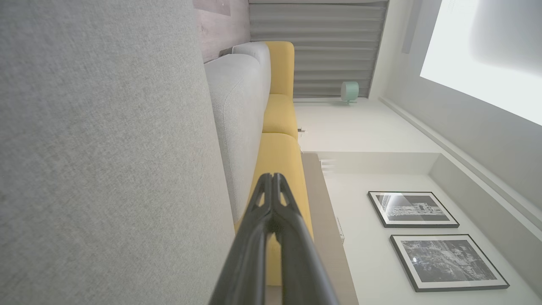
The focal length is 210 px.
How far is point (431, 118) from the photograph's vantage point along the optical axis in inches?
104.29

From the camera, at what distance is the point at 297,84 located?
3.821 m

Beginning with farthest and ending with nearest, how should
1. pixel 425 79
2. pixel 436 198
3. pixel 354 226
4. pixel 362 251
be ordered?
pixel 425 79 → pixel 436 198 → pixel 354 226 → pixel 362 251

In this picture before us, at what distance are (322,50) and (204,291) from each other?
3.910 metres

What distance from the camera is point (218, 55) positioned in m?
1.645

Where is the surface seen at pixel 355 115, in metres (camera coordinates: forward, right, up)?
(3.127, 1.279, 0.703)

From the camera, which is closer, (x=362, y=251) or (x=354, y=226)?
(x=362, y=251)

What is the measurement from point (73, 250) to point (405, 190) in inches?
99.08

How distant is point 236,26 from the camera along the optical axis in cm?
229.3

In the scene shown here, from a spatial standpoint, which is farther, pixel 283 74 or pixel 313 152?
pixel 283 74

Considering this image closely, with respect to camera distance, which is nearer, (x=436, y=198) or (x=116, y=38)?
(x=116, y=38)

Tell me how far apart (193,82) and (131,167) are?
174 mm

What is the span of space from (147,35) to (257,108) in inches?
39.85

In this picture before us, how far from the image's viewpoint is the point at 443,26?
2404 mm

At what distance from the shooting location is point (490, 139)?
1.883 m

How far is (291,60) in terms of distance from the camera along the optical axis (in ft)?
9.221

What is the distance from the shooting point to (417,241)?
5.119 feet

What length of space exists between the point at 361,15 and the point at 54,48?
4.077 meters

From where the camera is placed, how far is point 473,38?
201.6cm

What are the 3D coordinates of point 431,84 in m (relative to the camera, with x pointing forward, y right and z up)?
(2.655, 2.120, 1.015)

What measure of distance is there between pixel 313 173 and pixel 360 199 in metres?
0.578

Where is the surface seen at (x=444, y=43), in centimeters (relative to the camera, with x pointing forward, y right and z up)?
(239.2, 210.2, 142.9)

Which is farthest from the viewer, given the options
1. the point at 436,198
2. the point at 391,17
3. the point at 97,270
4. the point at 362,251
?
the point at 391,17
